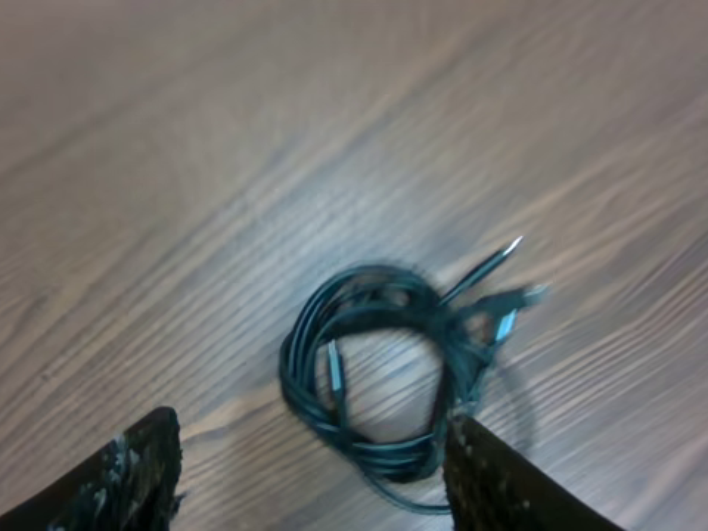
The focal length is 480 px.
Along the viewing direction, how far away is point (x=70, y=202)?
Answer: approximately 30.2 cm
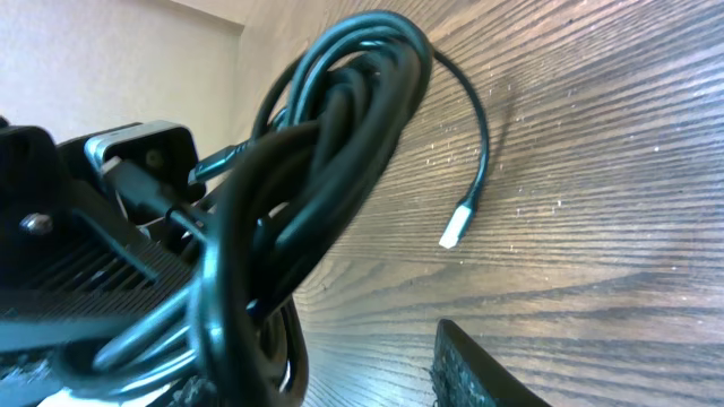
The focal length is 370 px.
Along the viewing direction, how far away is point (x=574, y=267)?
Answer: approximately 16.2 cm
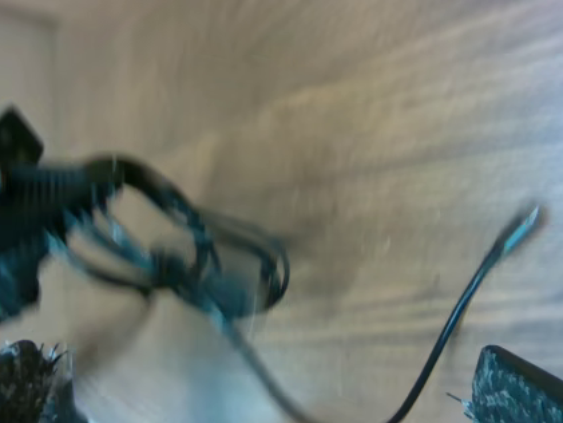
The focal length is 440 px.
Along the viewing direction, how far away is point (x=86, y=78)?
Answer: approximately 77.4 cm
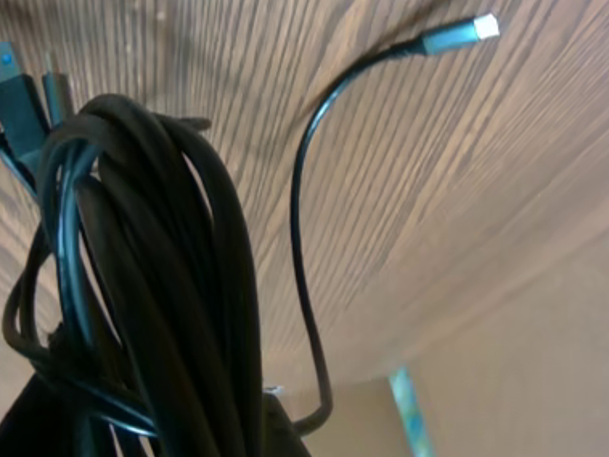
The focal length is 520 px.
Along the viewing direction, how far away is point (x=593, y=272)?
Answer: approximately 60.9 cm
